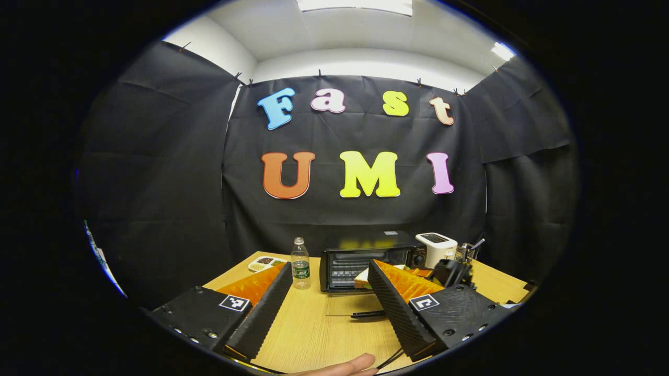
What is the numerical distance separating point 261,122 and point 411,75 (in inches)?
48.95

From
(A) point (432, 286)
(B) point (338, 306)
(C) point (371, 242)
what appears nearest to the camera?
(A) point (432, 286)

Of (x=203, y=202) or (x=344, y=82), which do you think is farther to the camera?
(x=344, y=82)

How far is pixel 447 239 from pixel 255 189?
96.5 cm

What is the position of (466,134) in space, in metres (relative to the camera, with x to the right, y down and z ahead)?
(0.896, -0.432, 0.782)

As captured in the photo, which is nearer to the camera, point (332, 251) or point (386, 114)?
point (332, 251)

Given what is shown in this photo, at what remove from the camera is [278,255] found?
741mm

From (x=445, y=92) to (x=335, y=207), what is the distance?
1.29m

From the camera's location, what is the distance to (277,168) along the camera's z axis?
0.88 meters

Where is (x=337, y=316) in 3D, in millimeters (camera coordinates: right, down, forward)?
(15, 374, 322)

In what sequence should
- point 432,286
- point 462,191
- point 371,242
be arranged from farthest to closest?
point 462,191 > point 371,242 > point 432,286

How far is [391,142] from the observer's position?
0.91 m

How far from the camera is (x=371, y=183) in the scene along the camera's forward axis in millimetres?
878

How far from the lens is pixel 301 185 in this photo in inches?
34.55

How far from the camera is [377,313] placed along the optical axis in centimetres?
32.0

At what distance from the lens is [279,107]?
88.9 centimetres

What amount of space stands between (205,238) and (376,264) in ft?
2.97

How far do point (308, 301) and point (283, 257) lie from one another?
14.31 inches

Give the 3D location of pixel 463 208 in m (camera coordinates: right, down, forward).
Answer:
(0.797, 0.119, 0.782)

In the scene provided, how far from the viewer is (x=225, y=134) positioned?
0.79 metres

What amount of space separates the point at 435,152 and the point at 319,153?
0.70 meters

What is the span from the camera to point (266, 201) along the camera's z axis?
2.829ft

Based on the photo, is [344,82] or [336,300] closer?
[336,300]
